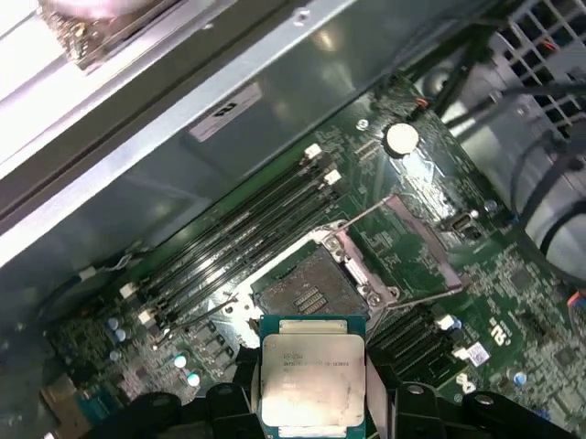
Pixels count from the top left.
Query: camera to point column 506, row 283 distance pls
In cm, please.
Result: ~24.1 centimeters.
Query: Does point column 216, row 419 appear closer to the camera than point column 274, row 320 in this picture? (yes/no)
Result: Yes.
Query: How far does the camera sit from point column 220, row 234 (cm)?
Result: ~24.6 centimeters.
